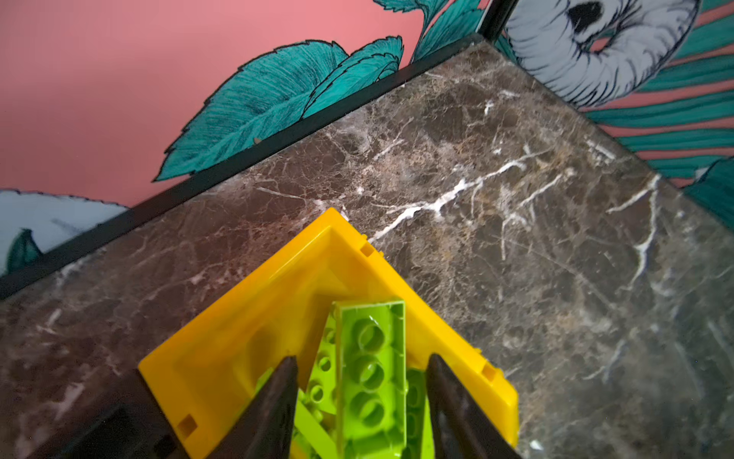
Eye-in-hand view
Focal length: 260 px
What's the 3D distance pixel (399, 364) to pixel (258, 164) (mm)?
222 mm.
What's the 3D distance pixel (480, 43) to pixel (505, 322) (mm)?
393 mm.
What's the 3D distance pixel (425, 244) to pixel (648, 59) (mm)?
410 mm.
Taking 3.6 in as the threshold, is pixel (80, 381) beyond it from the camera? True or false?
True.
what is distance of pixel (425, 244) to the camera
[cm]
25.0 cm.
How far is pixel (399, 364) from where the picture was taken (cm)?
11.0 cm.
